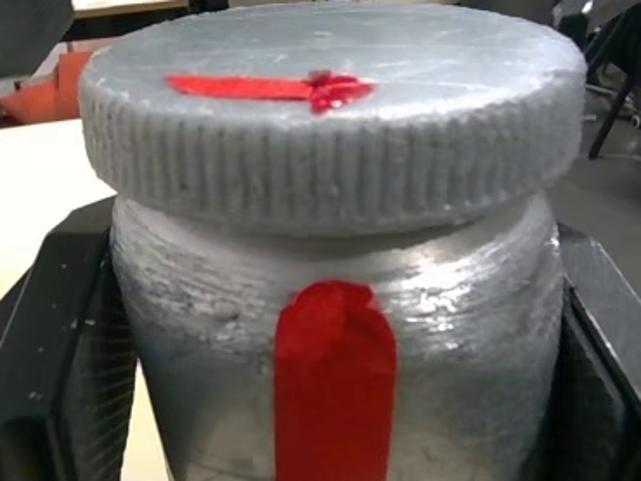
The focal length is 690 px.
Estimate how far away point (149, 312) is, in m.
0.067
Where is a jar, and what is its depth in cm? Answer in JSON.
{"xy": [333, 412], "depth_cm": 6.0}
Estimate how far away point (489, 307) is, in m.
0.060
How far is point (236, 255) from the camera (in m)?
0.060
